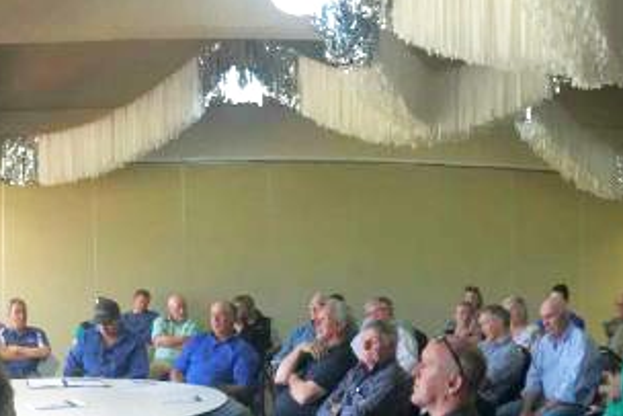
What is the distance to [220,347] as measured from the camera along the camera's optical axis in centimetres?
644

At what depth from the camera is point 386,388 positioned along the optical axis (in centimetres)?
385

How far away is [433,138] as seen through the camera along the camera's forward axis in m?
7.36

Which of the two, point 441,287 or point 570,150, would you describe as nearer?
point 570,150

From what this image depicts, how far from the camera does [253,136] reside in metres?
10.5

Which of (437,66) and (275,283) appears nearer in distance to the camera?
(437,66)

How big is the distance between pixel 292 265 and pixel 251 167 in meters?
1.36

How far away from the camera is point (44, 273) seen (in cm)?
1029

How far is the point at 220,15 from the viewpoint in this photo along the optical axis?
679cm

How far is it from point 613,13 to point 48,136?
20.8 feet

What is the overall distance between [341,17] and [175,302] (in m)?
4.39

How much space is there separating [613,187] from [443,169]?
214 centimetres

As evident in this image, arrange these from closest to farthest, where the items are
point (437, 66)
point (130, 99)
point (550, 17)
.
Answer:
point (550, 17) → point (437, 66) → point (130, 99)

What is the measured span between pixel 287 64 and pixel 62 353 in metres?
5.21

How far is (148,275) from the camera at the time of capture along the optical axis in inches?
409

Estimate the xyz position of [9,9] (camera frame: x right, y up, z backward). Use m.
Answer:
(-2.65, 1.72, -7.38)

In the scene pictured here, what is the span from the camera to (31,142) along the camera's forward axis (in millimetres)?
8988

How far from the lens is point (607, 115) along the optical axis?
38.4 ft

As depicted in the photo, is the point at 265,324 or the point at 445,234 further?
the point at 445,234

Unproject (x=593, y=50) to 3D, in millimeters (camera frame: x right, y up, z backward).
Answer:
(1420, 782, -4377)

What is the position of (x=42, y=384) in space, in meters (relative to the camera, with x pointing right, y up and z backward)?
(-1.90, -1.24, -5.66)

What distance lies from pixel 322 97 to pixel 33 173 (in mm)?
3693

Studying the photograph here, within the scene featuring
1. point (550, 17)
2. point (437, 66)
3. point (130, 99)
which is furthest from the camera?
point (130, 99)
